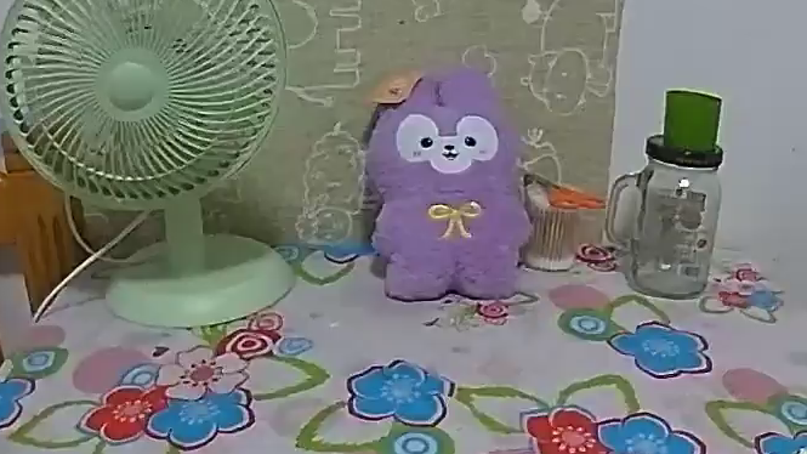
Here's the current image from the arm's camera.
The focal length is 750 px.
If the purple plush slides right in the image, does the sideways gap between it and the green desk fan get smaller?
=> no
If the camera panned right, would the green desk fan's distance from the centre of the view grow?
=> yes
